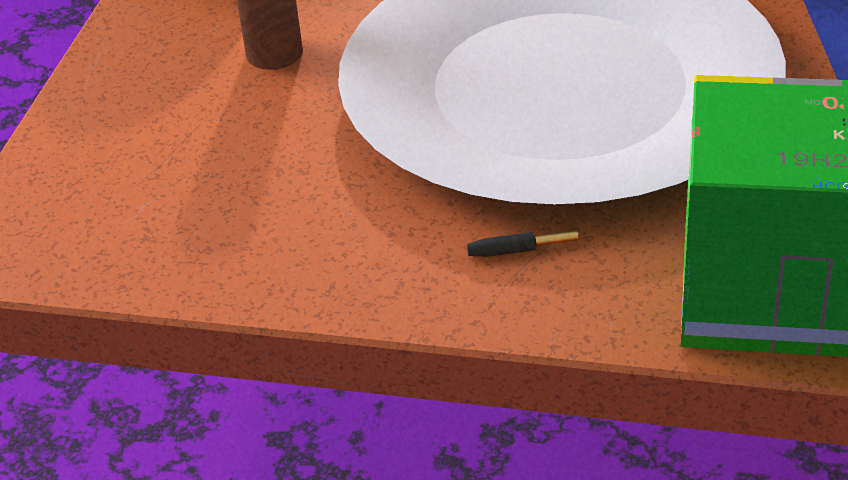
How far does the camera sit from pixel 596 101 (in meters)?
0.690

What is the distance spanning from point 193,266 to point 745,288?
0.719 ft

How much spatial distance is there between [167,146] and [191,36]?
3.39 inches

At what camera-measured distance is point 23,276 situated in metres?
0.633

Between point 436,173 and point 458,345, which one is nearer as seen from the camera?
point 458,345

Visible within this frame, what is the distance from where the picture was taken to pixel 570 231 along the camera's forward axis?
2.045 ft

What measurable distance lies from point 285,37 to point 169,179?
0.094 metres

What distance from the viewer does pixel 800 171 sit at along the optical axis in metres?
0.528

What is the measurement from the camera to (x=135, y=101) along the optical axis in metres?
0.719

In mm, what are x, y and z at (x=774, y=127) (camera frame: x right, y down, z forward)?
(122, -39, 547)

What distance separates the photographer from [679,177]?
629 millimetres

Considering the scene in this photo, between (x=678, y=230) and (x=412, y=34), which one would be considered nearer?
(x=678, y=230)

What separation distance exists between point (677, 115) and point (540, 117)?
0.059m

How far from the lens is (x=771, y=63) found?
2.247 feet

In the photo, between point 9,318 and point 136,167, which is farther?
point 136,167

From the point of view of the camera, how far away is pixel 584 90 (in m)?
0.697

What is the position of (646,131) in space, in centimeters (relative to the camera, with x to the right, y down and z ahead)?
(9.5, -4.6, 67.1)
